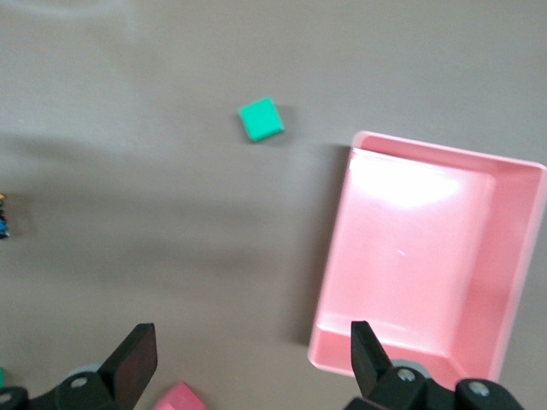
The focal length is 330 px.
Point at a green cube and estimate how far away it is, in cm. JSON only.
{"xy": [261, 119], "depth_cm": 47.7}
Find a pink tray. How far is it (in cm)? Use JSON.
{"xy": [438, 222], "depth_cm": 51.3}
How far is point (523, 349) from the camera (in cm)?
52.0
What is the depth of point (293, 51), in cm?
51.0
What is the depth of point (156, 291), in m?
0.564
